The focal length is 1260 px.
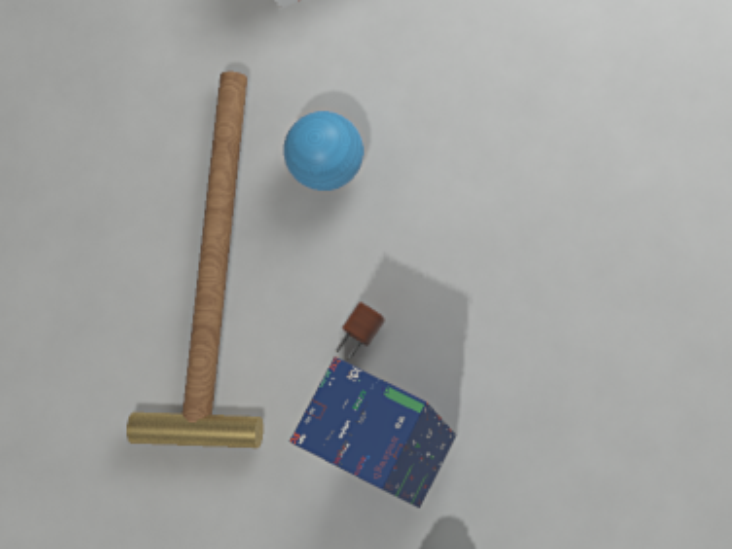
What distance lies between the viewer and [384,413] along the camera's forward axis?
88.4 centimetres

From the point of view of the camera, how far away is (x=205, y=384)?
1.087 meters

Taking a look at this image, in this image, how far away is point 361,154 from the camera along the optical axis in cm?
109.6

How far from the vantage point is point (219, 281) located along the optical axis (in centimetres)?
111.0

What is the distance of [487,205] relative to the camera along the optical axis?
43.51 inches

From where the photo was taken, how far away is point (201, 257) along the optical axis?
1117 millimetres

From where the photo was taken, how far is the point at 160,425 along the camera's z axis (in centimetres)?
108.1

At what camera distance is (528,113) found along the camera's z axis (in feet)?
3.674

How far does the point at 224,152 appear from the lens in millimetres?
1135
